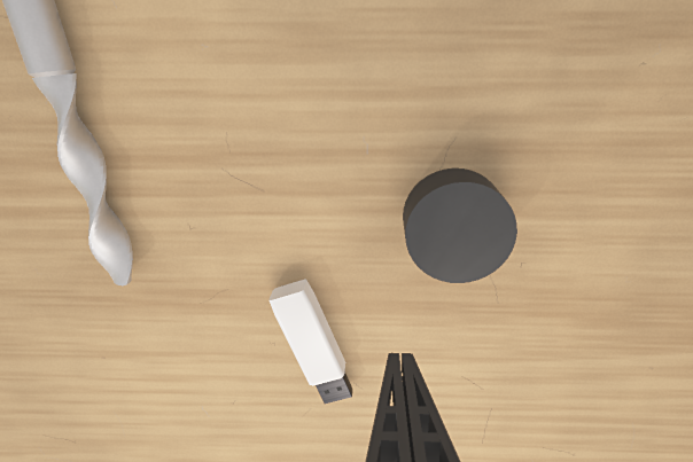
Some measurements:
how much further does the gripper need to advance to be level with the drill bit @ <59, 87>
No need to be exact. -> roughly 2 centimeters
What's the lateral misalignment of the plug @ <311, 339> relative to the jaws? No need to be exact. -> left 3 centimeters
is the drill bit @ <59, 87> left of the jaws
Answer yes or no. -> yes
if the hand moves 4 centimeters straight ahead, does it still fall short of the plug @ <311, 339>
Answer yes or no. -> no
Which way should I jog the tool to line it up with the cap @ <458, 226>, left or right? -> right
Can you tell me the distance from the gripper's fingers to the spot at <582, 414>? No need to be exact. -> roughly 10 centimeters
